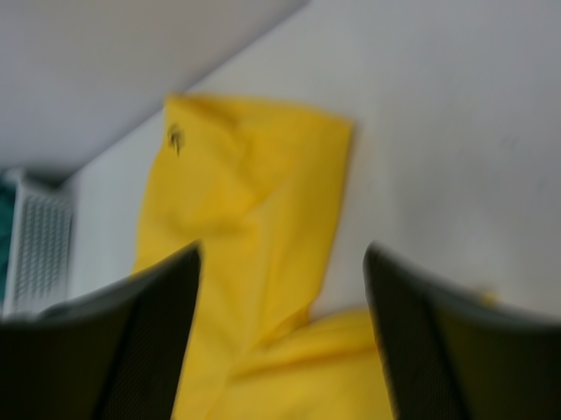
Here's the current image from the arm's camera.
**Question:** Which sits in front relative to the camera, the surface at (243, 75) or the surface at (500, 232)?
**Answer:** surface at (500, 232)

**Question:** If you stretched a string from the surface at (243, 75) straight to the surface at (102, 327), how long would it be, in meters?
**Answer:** 0.408

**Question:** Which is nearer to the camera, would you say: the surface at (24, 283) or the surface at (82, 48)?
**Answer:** surface at (82, 48)

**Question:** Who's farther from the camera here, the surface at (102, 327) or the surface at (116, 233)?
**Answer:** surface at (116, 233)

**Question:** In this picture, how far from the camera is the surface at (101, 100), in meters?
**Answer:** 0.460

